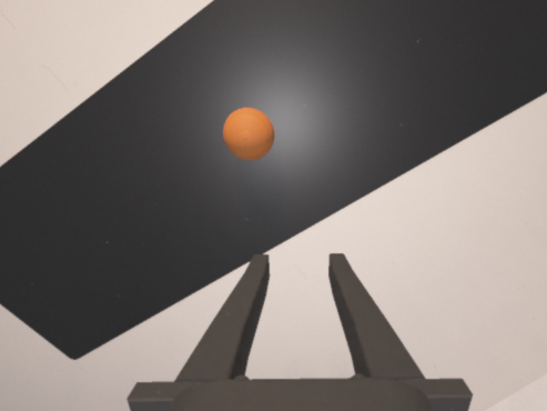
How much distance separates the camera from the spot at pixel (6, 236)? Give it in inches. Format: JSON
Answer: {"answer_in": 11.7}
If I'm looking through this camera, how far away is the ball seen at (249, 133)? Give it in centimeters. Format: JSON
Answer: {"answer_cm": 20.0}
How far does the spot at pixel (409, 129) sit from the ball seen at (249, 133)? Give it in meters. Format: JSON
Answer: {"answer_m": 0.151}
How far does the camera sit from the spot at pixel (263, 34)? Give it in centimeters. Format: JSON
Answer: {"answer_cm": 21.5}
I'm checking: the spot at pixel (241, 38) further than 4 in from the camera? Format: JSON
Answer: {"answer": true}
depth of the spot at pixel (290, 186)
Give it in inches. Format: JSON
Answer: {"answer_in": 10.0}
